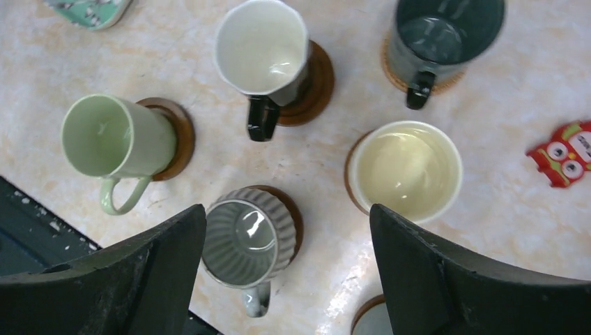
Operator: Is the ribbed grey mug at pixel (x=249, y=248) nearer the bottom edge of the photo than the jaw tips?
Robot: Yes
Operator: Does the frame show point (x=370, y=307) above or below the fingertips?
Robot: Below
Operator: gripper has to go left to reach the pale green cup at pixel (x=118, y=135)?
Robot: Yes
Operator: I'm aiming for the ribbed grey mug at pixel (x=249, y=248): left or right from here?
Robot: Left
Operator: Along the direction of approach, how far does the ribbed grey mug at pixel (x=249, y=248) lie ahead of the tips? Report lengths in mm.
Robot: 82 mm
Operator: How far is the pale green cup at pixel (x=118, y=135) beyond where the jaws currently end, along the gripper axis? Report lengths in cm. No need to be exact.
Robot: 19 cm
